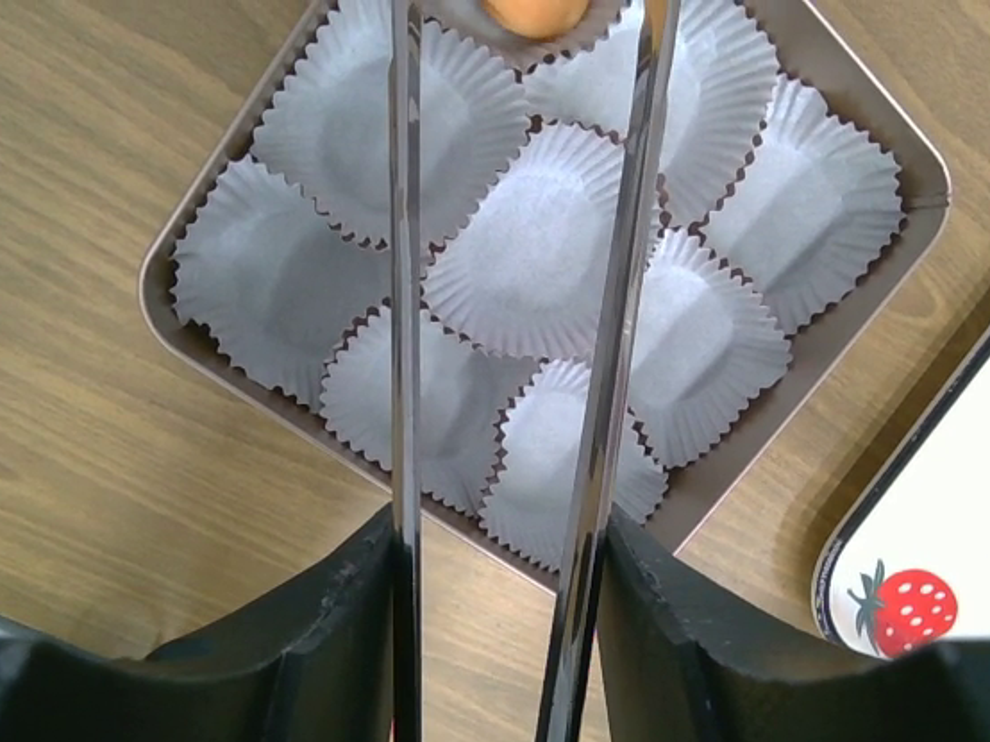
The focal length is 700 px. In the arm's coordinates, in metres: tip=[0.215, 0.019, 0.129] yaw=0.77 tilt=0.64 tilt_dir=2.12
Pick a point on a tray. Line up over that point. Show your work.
Tray: pixel (817, 58)
Where the gripper would land: (456, 412)
Gap right in the image ≈ 0.116 m
Gap up in the image ≈ 0.114 m
Image right, in the arm's axes = (cos(yaw), sin(yaw)) = (cos(0.77), sin(0.77)) = (0.718, 0.696)
Image up, in the arm's axes = (-sin(yaw), cos(yaw)) = (-0.696, 0.718)
Move = gap right × image right + gap up × image up = 0.116 × (0.718, 0.696) + 0.114 × (-0.696, 0.718) = (0.004, 0.163) m
Goal = tip + move = (0.215, 0.019) + (0.004, 0.163) = (0.219, 0.182) m
Distance to move = √(0.004² + 0.163²) = 0.163 m
Lined up already (within 0.02 m)? 0.163 ≥ 0.02, so no
